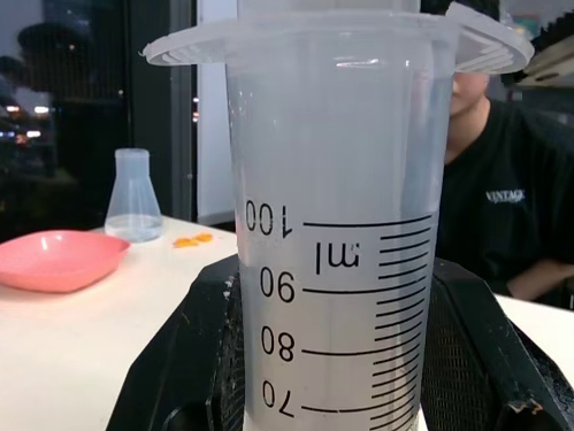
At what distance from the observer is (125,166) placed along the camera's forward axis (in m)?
0.718

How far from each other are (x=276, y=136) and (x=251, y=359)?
0.039 meters

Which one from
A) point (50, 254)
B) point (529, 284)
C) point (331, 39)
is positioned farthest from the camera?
point (529, 284)

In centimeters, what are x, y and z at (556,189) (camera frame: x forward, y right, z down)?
(83.6, 49.3, -4.8)

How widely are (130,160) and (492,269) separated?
26.95 inches

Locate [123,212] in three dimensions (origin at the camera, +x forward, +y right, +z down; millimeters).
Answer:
(725, -260, -5)

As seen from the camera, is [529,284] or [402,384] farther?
[529,284]

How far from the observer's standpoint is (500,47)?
0.246 ft

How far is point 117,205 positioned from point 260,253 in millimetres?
703

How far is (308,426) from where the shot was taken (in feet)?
0.249

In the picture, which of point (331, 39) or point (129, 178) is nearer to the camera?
point (331, 39)

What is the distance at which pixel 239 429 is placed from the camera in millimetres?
76

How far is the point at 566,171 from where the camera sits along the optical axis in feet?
2.726

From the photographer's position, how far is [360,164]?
0.066m

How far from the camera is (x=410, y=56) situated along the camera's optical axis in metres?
0.066

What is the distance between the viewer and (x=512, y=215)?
85.1 cm

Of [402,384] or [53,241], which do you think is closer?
[402,384]

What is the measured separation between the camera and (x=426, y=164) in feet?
0.232

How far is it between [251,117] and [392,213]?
2.6 centimetres

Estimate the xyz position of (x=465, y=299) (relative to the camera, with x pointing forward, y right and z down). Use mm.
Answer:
(74, 29, 14)

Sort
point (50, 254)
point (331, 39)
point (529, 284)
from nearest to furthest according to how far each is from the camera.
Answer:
1. point (331, 39)
2. point (50, 254)
3. point (529, 284)
